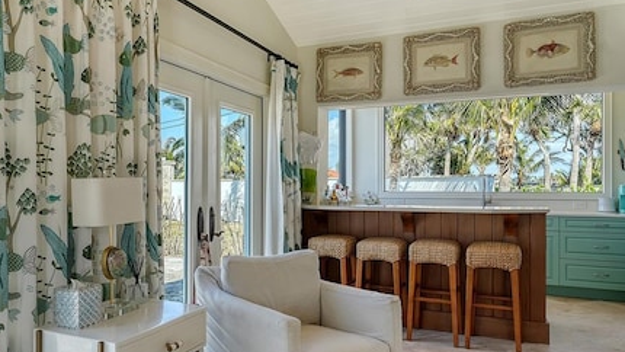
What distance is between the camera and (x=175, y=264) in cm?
301

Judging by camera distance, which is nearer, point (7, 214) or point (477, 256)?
point (7, 214)

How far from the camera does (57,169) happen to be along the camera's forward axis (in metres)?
1.86

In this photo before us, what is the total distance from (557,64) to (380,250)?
81.7 inches

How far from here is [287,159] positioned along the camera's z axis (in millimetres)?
4158

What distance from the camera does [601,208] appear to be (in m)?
5.70

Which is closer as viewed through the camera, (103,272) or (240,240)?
(103,272)

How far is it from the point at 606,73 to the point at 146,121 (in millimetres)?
3564

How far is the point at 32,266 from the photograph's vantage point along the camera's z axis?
1724 mm

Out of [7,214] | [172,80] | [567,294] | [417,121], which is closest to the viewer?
[7,214]

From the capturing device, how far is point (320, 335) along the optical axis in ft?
7.67

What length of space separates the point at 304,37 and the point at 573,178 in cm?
371

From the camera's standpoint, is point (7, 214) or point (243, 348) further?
point (243, 348)

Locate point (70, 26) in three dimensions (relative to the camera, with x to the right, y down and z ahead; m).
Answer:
(-1.06, -0.65, 2.02)

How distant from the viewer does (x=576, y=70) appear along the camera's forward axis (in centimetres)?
407

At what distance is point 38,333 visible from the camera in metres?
1.70

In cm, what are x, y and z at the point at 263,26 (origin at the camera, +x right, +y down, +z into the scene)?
(-42, -126, 408)

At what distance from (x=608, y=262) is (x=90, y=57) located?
17.5 ft

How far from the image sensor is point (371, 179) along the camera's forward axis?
6763mm

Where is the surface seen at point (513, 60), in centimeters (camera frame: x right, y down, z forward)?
(166, -96, 422)

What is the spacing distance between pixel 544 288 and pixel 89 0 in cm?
373

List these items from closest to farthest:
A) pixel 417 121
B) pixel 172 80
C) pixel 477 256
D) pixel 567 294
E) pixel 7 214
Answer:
pixel 7 214 → pixel 172 80 → pixel 477 256 → pixel 567 294 → pixel 417 121

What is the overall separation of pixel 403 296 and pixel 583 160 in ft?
10.6
